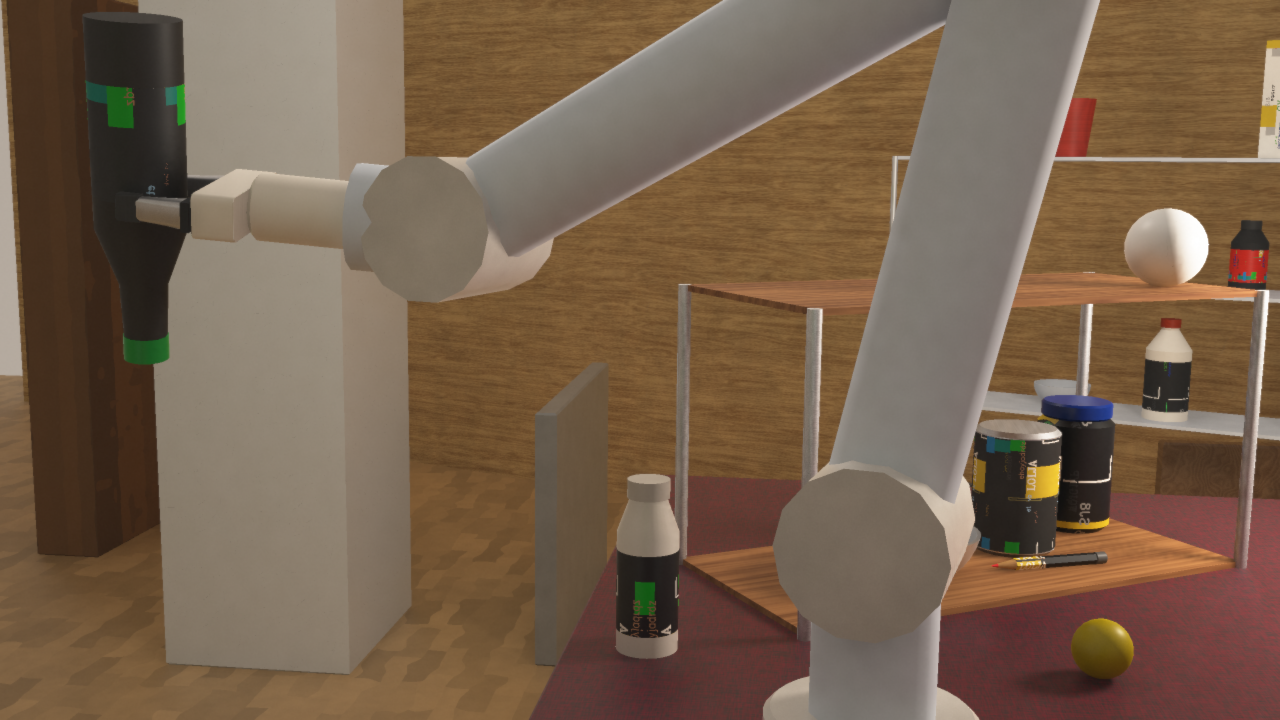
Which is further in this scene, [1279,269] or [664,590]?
[1279,269]

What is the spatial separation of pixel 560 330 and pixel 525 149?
10.826 feet

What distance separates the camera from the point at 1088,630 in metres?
0.88

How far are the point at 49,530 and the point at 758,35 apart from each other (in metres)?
3.12

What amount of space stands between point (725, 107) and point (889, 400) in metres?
0.19

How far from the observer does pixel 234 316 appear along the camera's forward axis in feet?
8.22

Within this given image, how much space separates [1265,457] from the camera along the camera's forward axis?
225.6 centimetres

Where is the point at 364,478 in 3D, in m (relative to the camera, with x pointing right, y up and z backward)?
(-0.553, -0.238, -2.636)

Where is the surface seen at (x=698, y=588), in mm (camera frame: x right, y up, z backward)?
(47, -185, -1063)

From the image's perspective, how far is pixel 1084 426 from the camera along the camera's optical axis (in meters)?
1.20

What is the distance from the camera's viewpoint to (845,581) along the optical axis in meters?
0.69

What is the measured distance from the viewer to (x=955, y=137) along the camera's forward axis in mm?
651

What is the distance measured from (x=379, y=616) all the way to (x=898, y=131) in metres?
1.83

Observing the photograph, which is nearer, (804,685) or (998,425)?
(804,685)

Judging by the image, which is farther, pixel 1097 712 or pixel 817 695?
pixel 1097 712

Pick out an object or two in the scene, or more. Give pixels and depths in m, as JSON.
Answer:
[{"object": "ball", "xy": [1166, 247], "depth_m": 1.093}, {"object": "can", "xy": [1016, 487], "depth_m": 1.128}]

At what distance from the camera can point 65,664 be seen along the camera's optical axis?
262.5 cm

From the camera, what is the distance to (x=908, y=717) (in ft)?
2.33
